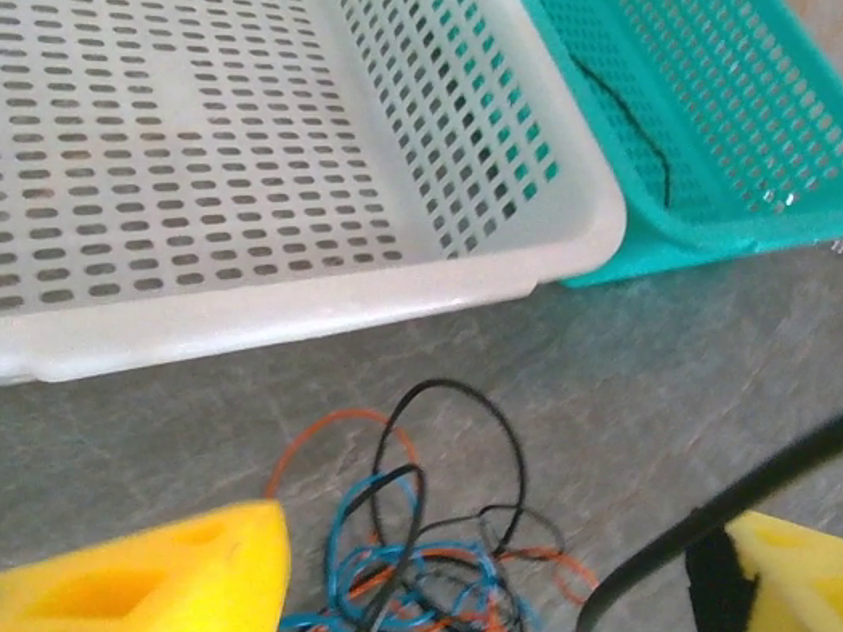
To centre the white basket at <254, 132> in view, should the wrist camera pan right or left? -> left
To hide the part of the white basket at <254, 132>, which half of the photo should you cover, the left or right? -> left
